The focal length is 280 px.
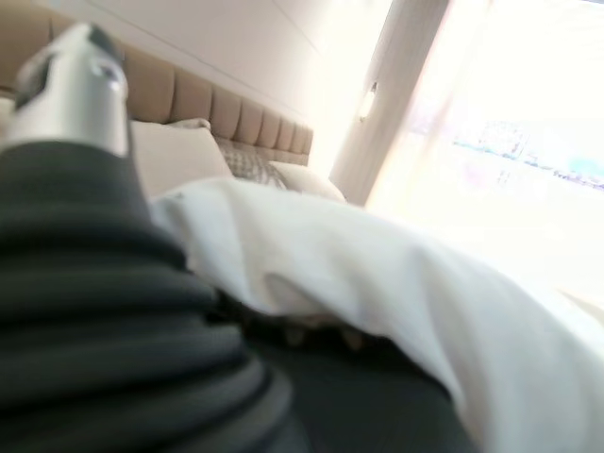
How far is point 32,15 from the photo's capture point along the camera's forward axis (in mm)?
633

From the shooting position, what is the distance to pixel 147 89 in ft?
2.99

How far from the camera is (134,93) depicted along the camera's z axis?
88.2 centimetres

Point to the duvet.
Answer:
[377,284]

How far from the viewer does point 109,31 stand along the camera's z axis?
0.86 m

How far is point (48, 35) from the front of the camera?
662 mm

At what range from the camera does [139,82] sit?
0.88 metres

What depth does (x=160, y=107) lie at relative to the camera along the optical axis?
97.1cm

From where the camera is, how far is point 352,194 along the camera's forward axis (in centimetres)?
338.7
